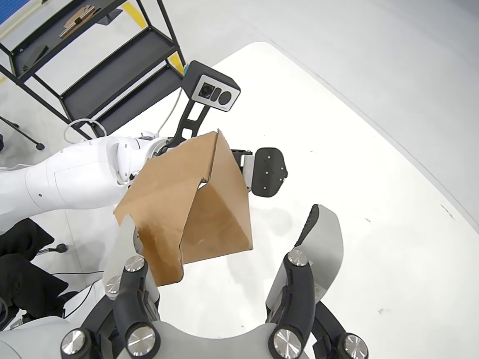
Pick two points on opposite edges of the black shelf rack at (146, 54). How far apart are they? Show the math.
Physical span: about 57.3 cm
Opposite edges: (67, 4), (88, 118)
Span in pixels = sqrt((88 - 67)^2 + (118 - 4)^2) = 116 px
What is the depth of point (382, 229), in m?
0.351
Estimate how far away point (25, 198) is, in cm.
28.6
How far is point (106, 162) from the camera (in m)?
0.275
